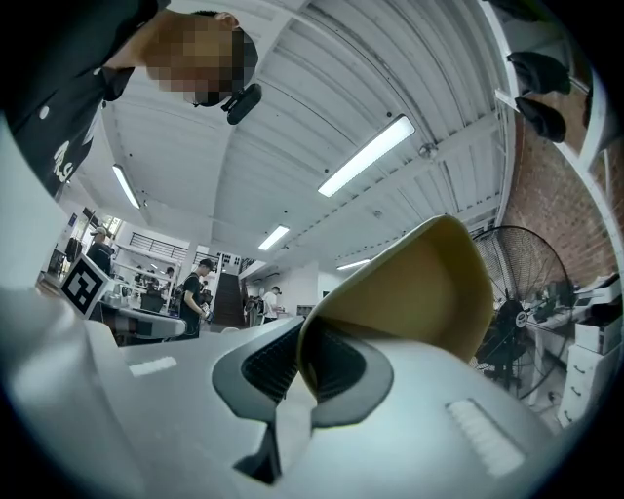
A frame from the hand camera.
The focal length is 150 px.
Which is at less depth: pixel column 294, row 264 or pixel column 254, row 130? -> Pixel column 254, row 130 is closer.
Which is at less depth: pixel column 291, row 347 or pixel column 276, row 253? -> Pixel column 291, row 347 is closer.
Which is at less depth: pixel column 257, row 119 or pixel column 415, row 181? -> Pixel column 257, row 119 is closer.
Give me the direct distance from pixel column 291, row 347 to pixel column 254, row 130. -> approx 1.93 m
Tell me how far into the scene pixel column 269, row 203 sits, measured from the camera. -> Pixel column 269, row 203 sits about 2.50 m away.
